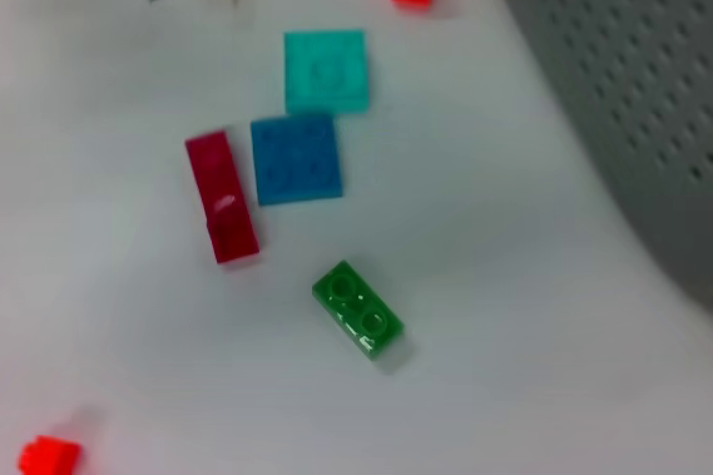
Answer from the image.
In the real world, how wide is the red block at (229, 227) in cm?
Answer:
Roughly 1.5 cm.
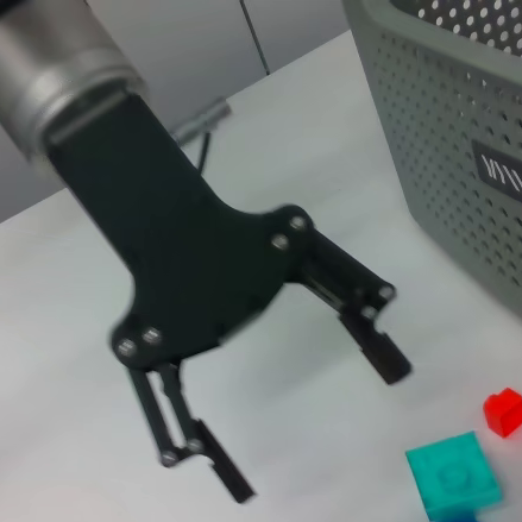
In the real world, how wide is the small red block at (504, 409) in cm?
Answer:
Roughly 1.9 cm.
